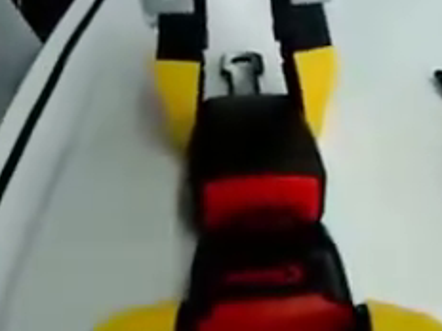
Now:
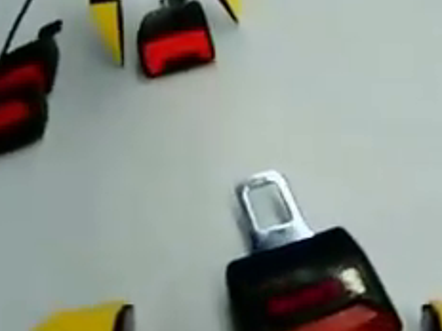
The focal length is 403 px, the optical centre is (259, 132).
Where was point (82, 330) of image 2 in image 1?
on the gripper
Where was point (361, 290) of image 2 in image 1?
moved
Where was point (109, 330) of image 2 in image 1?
on the gripper
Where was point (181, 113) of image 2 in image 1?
out of view
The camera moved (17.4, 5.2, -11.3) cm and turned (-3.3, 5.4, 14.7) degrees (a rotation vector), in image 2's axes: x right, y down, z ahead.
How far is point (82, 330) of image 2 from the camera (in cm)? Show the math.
In image 1: it moves with the camera, so can't triangulate
Depth ≈ 8.7 cm
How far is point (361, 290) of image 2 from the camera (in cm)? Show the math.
In image 1: it moved, so can't triangulate
Depth ≈ 10.8 cm
